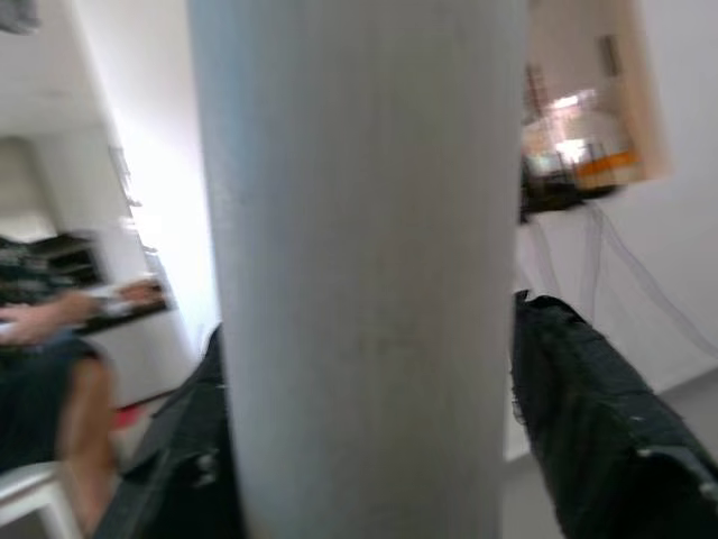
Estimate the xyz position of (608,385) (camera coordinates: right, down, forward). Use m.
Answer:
(0.036, 0.017, 0.064)

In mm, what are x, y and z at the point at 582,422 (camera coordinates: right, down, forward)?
(32, 23, 65)

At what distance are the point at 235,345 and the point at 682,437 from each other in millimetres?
58

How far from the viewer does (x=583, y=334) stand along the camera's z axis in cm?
7.6

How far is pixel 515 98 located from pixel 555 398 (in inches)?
1.81

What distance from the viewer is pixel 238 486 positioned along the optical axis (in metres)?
0.061

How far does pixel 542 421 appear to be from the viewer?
0.246ft

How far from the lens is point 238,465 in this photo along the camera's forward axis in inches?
2.39

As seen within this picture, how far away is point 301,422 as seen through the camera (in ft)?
0.174

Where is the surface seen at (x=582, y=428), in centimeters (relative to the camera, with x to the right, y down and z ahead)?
(3.3, 2.4, 6.5)

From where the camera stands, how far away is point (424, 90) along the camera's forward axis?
0.147 ft

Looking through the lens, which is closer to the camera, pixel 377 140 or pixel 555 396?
pixel 377 140

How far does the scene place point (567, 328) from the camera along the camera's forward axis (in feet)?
0.253

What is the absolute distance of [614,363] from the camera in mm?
69

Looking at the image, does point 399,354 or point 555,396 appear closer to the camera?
point 399,354

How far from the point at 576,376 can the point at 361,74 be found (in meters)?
0.054

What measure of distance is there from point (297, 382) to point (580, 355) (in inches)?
1.80

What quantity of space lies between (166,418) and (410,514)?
0.113 feet

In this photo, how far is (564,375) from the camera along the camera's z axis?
0.069 m
